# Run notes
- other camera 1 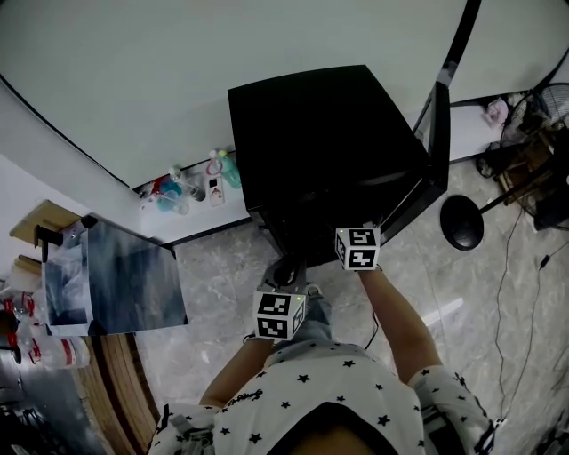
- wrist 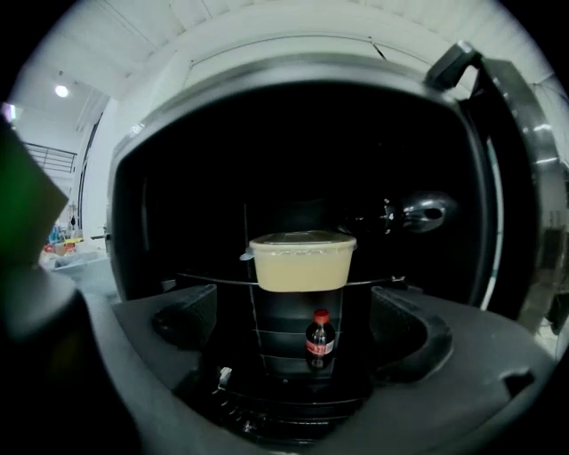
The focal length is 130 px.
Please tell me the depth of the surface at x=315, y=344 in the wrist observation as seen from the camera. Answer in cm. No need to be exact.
The surface at x=315, y=344 in the wrist observation sits about 21 centimetres away.
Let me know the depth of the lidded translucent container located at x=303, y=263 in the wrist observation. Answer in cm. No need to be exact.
The camera is 11 centimetres from the lidded translucent container located at x=303, y=263 in the wrist observation.
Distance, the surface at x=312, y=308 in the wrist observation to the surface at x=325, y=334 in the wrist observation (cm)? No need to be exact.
Just about 13 centimetres.
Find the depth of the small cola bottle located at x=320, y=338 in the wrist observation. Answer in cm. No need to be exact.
22 centimetres from the camera.
